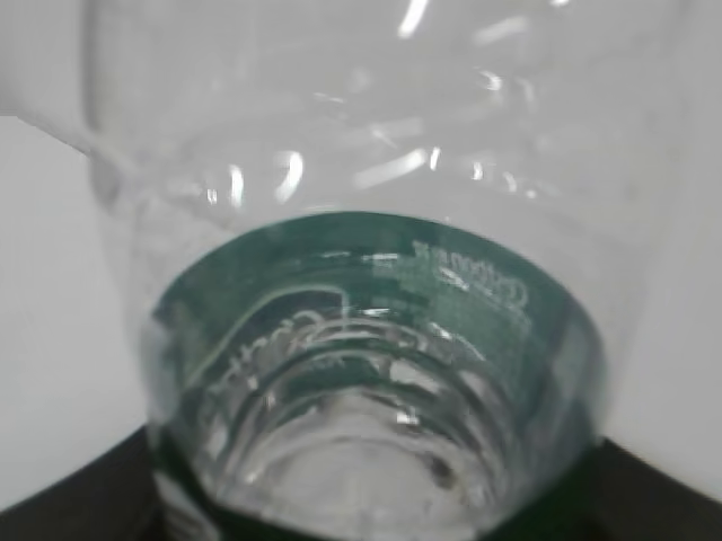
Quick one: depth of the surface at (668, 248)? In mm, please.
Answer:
347 mm
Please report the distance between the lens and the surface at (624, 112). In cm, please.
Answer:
31.9 cm
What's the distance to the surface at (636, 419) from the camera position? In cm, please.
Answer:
42.8 cm
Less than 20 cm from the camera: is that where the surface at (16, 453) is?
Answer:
no
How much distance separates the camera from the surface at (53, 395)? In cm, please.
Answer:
42.5 cm
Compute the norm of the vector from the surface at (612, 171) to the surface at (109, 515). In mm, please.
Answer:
342 mm
